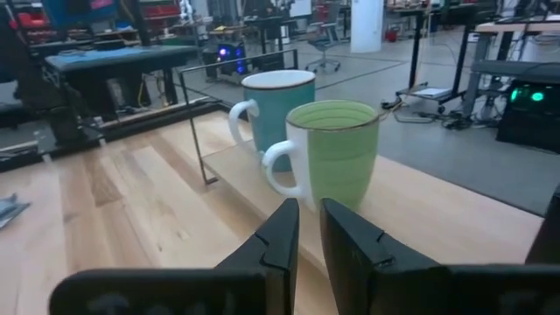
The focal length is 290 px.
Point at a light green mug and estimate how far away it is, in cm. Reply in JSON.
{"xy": [329, 147], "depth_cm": 23.8}
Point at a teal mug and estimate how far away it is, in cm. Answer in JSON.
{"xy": [278, 90], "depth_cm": 32.6}
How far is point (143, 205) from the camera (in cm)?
41.2
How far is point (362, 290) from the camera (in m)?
0.066
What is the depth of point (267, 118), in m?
0.341
